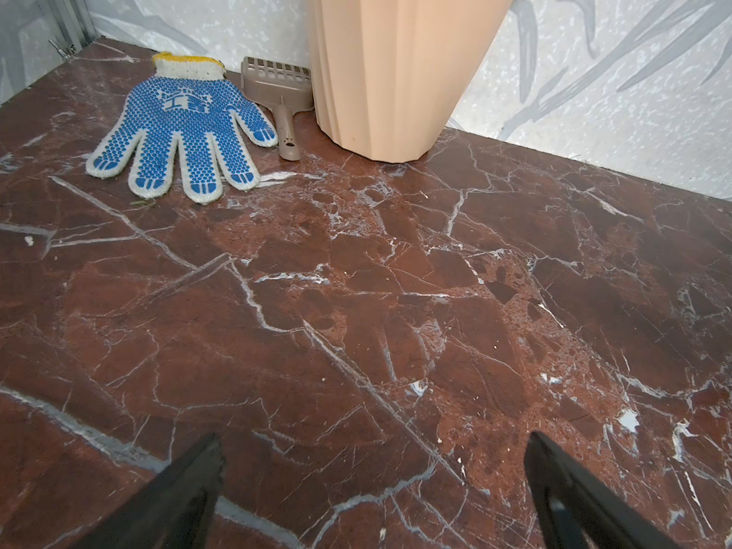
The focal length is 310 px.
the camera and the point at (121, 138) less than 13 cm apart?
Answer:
nope
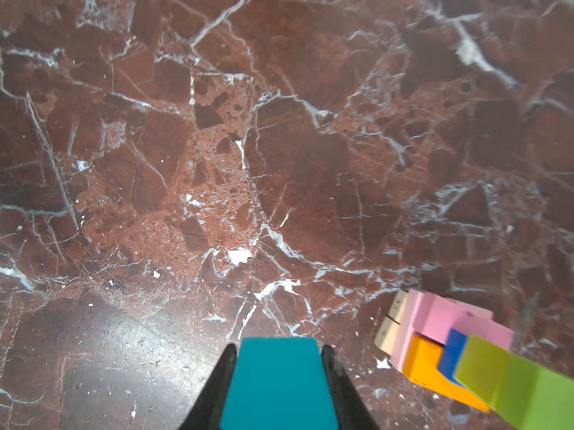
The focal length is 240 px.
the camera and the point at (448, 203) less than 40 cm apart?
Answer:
yep
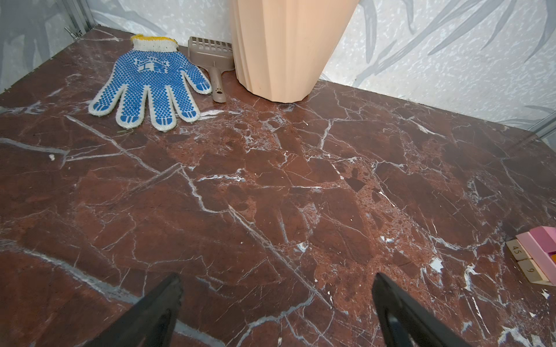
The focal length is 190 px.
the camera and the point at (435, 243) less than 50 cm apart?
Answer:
yep
